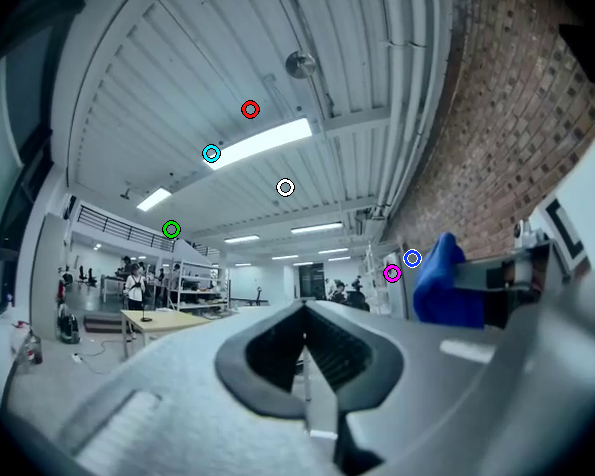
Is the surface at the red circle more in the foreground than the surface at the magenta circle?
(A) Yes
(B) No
(A) Yes

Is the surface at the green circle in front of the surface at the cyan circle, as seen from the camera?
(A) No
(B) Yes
(A) No

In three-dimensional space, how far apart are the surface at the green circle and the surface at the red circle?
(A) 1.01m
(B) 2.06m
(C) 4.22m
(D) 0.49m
(C) 4.22m

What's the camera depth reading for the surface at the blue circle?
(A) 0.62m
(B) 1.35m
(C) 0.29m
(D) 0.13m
(B) 1.35m

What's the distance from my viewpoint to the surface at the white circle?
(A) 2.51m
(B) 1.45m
(A) 2.51m

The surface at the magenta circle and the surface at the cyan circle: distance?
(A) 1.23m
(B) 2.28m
(B) 2.28m

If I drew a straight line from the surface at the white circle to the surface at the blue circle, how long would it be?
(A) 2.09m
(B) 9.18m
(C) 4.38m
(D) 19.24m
(A) 2.09m

